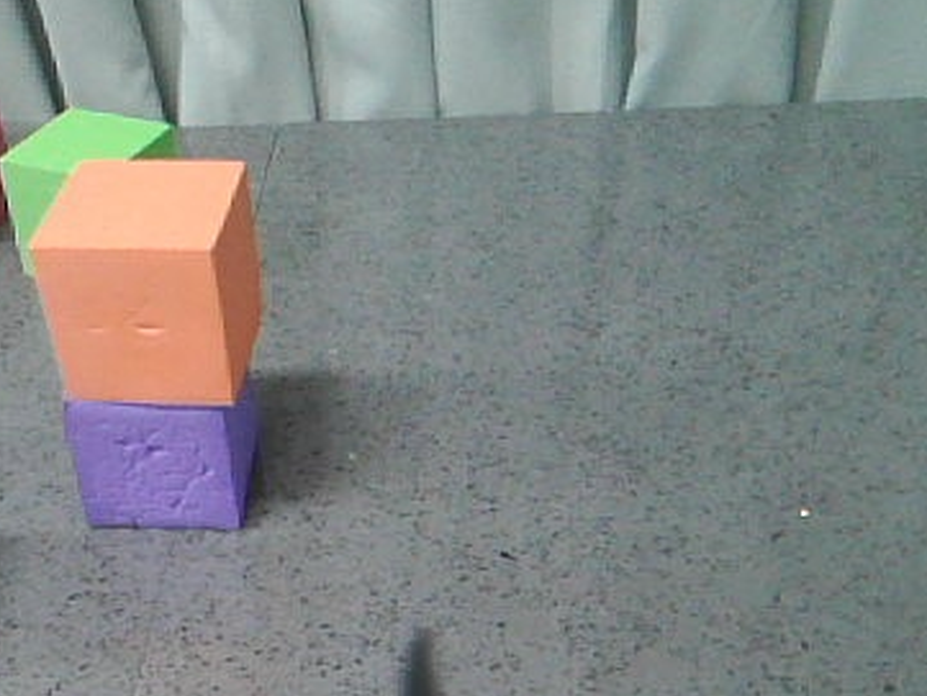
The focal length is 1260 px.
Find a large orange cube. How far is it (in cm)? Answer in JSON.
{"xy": [142, 245], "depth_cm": 39.8}
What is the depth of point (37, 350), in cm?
57.8
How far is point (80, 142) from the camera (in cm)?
59.6
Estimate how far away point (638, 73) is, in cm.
70.0
